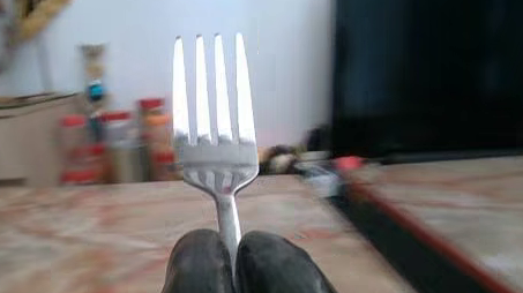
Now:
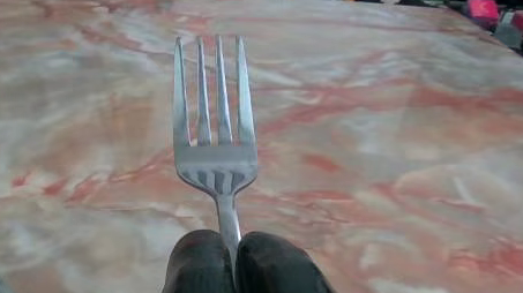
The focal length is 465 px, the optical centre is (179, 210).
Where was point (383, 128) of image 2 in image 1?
hidden
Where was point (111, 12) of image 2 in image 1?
[43, 210]
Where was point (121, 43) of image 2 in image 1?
[44, 233]
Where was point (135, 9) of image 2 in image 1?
[60, 206]
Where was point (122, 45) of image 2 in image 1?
[45, 235]
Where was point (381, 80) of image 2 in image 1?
hidden
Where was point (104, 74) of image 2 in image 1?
[26, 257]
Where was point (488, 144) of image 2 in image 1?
hidden
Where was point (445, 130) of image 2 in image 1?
hidden
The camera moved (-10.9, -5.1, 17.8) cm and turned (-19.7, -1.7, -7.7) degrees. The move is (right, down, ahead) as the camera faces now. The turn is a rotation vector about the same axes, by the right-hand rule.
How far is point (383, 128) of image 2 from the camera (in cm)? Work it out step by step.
In image 1: hidden, so can't triangulate
Depth by eye ≈ 35.7 cm
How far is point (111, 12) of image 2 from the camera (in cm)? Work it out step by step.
In image 1: (43, 210)
Lens distortion: small
With the camera's turn undone = (43, 210) rotated by (19.7, 1.7, 7.7) degrees = (62, 26)
Shift in x = 62 - 111 = -49 px
Pixels from centre = 62 - 179 = -117 px
Depth = (focal length × move right - pixels from centre × move ahead) / shift = (465 × (-10.9) - (-117) × 17.8) / (-49) = (-5068.5 - (-2082.6)) / (-49) = -2985.9 / (-49) = 60.9 cm
